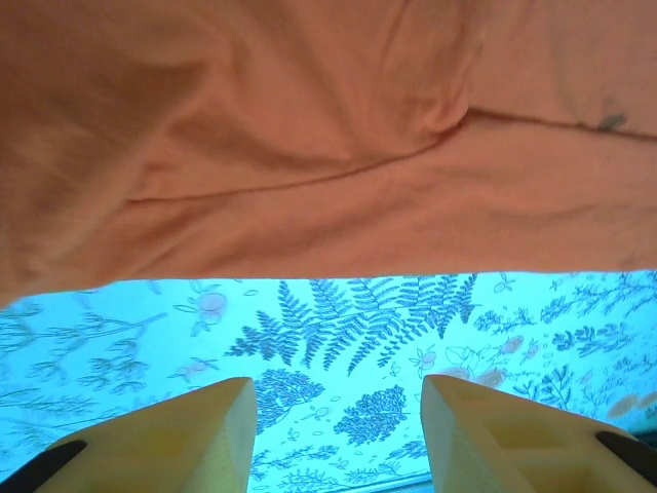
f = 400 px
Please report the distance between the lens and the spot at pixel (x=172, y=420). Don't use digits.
Seventy millimetres
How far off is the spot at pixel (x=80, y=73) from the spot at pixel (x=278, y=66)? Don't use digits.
Sixty-nine millimetres
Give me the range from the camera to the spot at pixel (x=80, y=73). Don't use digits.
One hundred thirty-five millimetres
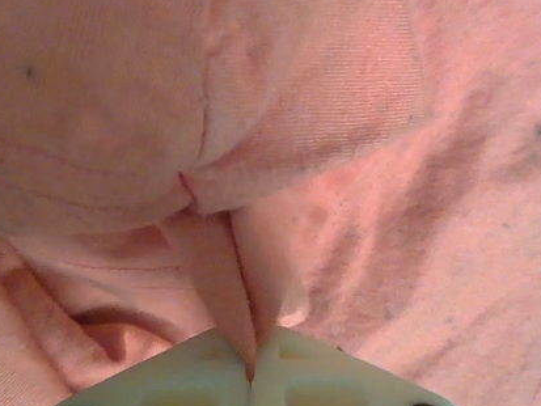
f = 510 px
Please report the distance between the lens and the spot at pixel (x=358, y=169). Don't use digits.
One hundred thirty-seven millimetres
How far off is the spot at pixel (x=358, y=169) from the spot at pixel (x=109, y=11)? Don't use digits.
Seventy-six millimetres
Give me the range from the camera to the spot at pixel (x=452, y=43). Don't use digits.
One hundred twenty-five millimetres
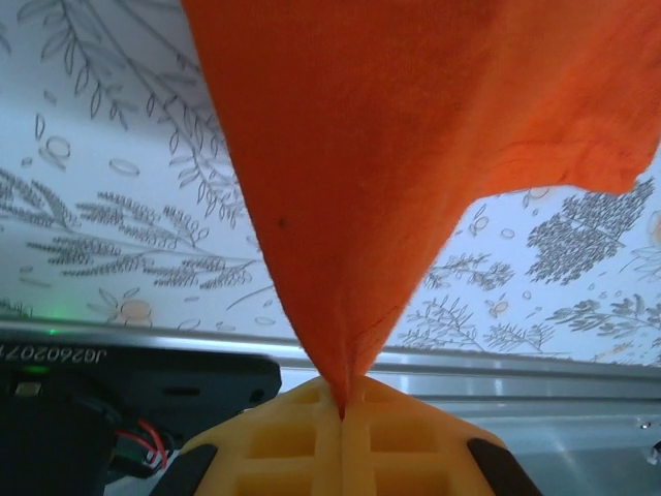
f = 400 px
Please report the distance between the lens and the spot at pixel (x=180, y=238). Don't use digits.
One hundred thirty-seven millimetres
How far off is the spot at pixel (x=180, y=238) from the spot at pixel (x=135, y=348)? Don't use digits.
Sixty-four millimetres
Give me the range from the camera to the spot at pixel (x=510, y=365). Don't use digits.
Two hundred fifty-one millimetres
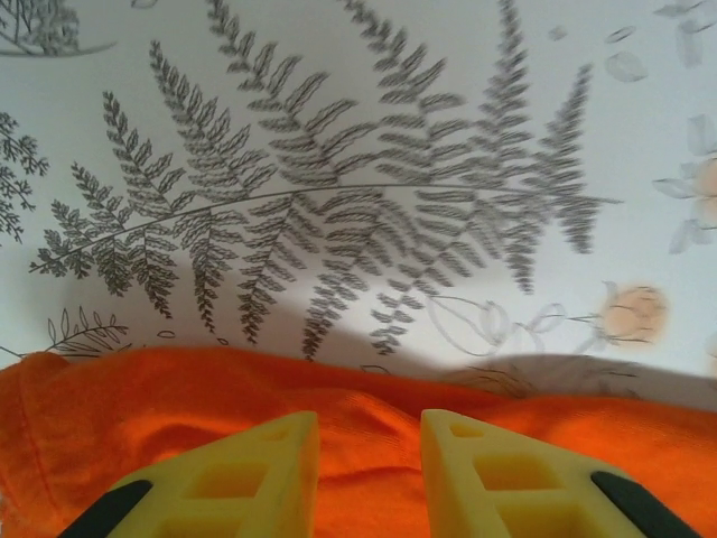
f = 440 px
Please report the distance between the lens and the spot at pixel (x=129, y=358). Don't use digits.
One hundred fifteen millimetres
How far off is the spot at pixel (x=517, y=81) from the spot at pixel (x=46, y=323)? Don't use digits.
One hundred forty-eight millimetres
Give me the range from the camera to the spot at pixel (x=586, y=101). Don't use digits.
One hundred fourteen millimetres
